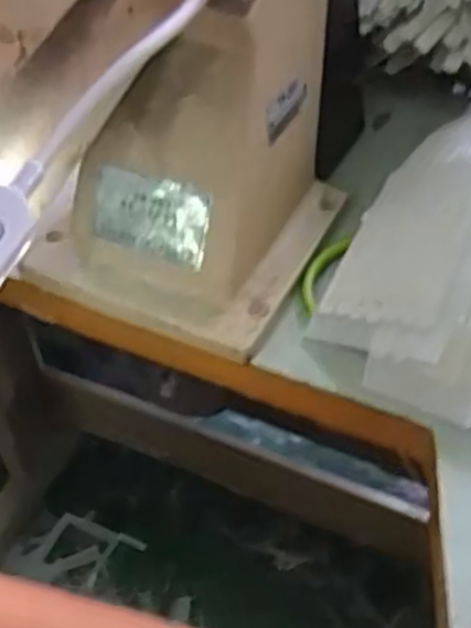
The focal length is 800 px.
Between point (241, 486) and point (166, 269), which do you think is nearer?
point (166, 269)

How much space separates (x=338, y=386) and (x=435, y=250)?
0.351ft

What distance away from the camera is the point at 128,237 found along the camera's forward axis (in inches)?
22.59

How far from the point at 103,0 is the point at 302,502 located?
817 millimetres

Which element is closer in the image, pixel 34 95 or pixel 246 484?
pixel 34 95

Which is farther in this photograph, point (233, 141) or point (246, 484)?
point (246, 484)

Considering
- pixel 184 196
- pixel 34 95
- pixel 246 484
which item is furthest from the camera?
pixel 246 484

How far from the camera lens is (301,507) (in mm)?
1110

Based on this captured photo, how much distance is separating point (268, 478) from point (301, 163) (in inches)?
23.73

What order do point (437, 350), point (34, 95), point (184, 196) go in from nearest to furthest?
point (34, 95), point (437, 350), point (184, 196)

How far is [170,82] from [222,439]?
0.66 m

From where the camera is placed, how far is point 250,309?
1.832 ft

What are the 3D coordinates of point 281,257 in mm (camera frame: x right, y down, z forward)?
(33, -41, 591)

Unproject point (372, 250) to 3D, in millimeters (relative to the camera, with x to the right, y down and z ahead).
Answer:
(94, -43, 563)

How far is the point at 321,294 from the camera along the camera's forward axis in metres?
0.57

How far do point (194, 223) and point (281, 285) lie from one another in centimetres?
8.0

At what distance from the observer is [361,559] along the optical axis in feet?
3.89

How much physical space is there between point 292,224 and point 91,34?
0.23m

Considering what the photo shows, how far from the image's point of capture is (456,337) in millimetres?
494

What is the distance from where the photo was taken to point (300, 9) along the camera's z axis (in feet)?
1.79

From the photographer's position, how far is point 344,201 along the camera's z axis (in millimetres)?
632

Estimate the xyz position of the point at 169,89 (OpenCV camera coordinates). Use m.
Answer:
(-0.043, -0.142, 0.525)

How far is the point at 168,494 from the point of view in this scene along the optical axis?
1.26 m
